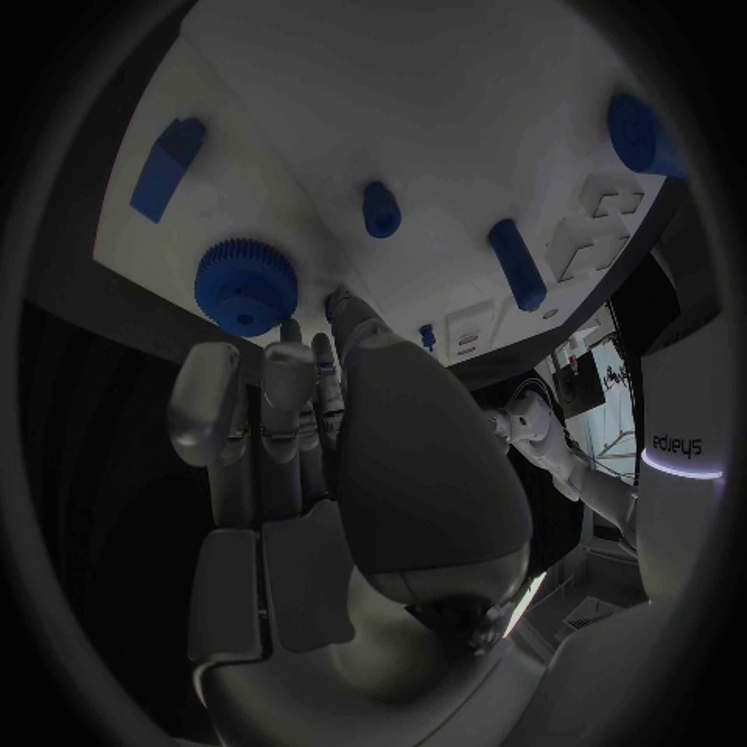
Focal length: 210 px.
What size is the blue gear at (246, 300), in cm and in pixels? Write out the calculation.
True size ≈ 4.9 cm
Edge pixels: (246, 240), (246, 336)
Size in the image = 336 − 240 = 96 px
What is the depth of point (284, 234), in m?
0.091
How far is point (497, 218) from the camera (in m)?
0.082
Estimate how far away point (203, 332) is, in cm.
14.1
